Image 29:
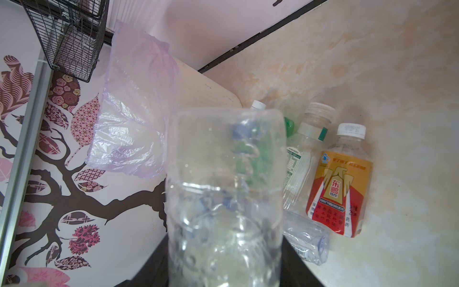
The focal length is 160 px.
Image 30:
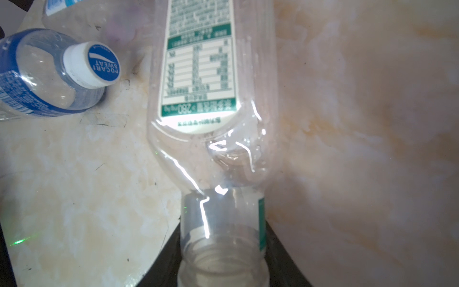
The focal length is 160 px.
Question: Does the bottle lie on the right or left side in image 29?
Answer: Right

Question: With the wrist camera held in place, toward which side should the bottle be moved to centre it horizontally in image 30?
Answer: Right

